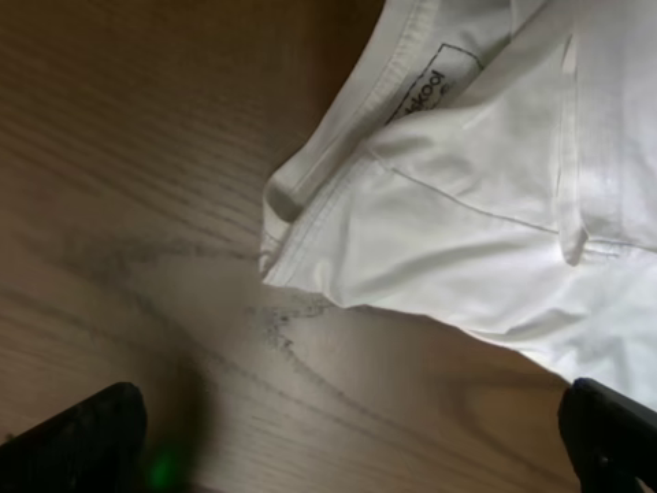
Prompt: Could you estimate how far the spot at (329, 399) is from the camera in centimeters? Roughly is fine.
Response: 26 centimeters.

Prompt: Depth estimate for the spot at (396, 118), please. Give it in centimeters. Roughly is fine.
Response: 20 centimeters.

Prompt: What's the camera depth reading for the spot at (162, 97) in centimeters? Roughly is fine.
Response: 21 centimeters.

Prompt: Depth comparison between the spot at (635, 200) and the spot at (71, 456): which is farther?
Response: The spot at (635, 200).

